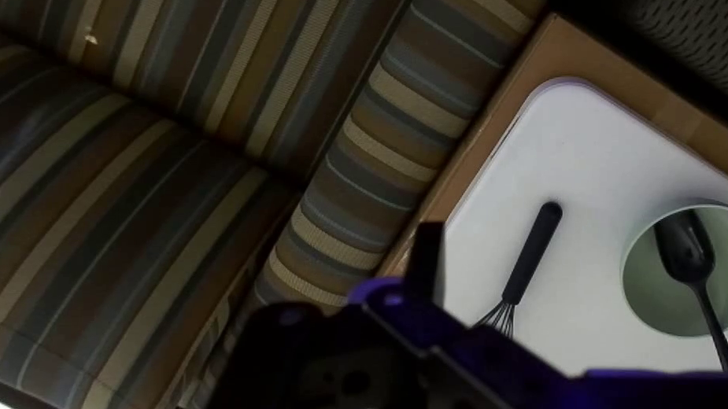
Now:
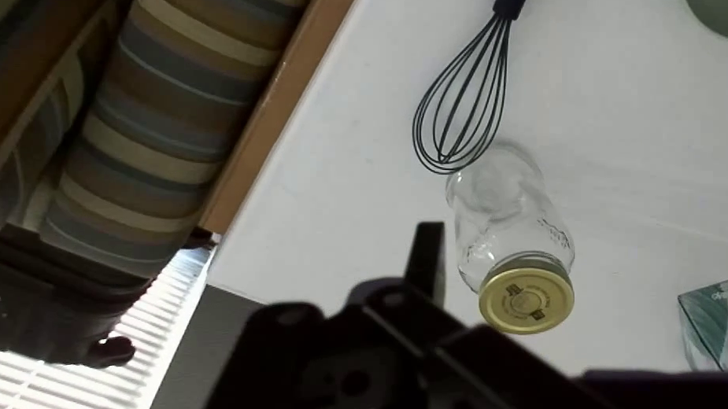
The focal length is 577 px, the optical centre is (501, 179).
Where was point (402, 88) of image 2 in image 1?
hidden
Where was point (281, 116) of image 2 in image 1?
hidden
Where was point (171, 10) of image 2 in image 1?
[290, 275]
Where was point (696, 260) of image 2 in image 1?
out of view
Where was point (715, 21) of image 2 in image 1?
[658, 323]
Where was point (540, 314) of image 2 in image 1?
out of view
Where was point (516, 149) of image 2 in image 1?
hidden
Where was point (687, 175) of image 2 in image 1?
out of view
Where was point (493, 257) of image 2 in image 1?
out of view
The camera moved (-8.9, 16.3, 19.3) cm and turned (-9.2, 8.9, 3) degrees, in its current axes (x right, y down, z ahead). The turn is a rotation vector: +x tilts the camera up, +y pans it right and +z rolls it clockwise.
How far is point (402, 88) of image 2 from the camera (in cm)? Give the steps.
Same point in image 1: hidden, so can't triangulate
Estimated depth: about 49.5 cm
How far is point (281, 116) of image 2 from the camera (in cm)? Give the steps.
Same point in image 1: hidden, so can't triangulate
Estimated depth: about 51.8 cm
